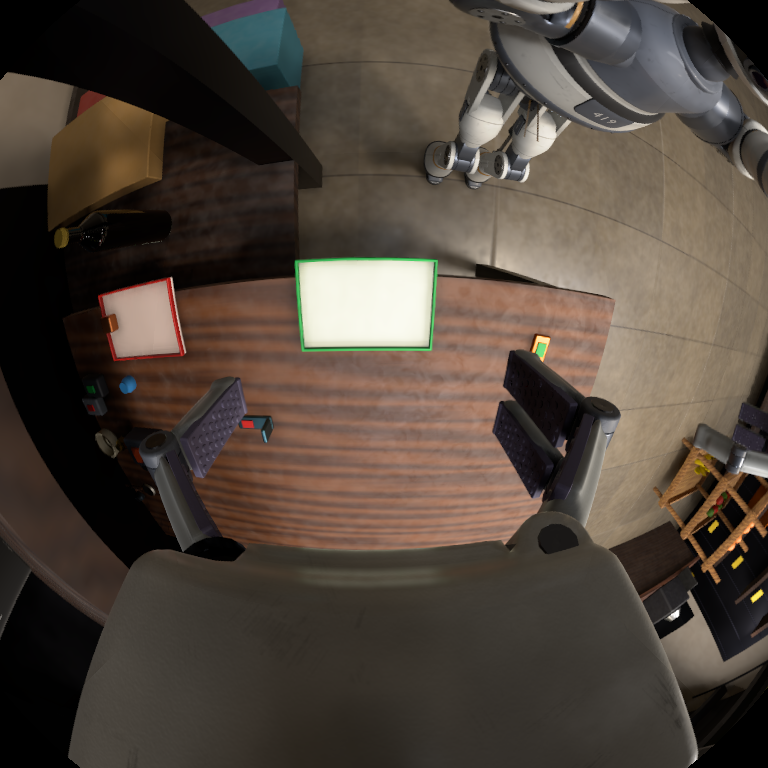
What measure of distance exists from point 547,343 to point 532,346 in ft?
0.12

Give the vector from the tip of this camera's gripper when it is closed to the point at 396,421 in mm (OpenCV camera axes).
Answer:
(31, 75, 490)

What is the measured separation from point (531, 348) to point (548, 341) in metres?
0.04

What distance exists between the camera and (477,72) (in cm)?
35.7

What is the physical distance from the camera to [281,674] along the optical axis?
0.02 metres

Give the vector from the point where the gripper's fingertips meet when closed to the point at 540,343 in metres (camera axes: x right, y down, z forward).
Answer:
(0.318, -0.086, 0.400)

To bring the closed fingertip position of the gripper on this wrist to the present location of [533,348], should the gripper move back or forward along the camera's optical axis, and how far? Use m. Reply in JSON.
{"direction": "forward", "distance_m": 0.410}

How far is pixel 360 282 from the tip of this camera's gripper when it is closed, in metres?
0.39

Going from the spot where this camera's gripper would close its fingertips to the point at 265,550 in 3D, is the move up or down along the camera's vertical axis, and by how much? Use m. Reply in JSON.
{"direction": "down", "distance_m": 0.022}

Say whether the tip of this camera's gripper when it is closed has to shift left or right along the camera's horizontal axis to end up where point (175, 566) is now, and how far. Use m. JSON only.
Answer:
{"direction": "left", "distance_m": 0.025}

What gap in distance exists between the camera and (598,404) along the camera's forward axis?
77mm

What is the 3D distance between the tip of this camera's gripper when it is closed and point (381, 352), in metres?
0.42

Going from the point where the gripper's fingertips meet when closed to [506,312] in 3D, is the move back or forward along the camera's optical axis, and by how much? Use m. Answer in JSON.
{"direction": "forward", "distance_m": 0.385}

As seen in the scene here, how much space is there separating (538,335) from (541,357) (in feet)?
0.17

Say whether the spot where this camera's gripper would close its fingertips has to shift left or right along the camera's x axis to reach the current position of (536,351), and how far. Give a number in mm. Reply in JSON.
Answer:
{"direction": "right", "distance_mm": 313}

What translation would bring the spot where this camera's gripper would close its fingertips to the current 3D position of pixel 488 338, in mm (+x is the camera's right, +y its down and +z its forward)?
(206, -92, 409)

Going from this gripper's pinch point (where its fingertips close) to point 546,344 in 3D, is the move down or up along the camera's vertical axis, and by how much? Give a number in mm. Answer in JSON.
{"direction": "up", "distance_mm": 84}

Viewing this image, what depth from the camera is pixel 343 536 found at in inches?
32.33

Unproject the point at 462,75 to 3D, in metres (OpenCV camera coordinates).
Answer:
(0.347, -1.362, 0.753)

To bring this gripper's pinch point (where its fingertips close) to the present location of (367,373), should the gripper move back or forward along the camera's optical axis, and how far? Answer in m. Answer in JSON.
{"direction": "forward", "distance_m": 0.435}
